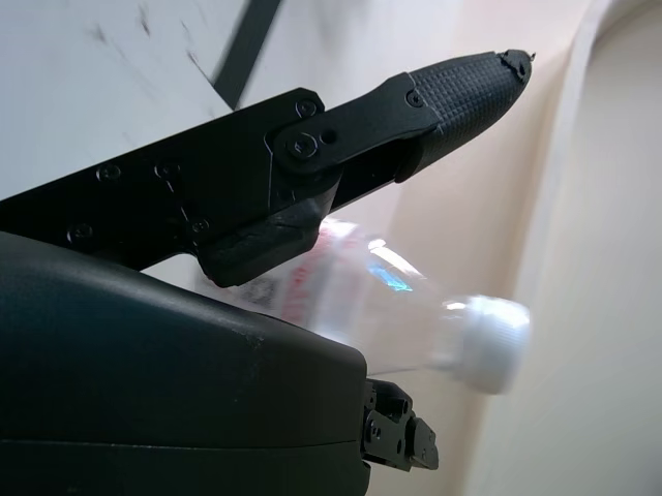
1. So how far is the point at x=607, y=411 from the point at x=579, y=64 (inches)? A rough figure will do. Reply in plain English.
That's roughly 23 inches.
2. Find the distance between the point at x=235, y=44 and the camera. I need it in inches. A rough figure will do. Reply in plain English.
I'd say 10 inches.
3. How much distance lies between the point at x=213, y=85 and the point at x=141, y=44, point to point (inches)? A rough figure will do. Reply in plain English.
2 inches or so.
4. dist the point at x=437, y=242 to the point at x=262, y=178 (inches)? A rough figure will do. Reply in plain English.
Close to 28 inches.
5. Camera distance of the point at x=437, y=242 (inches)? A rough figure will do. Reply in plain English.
Looks like 30 inches.
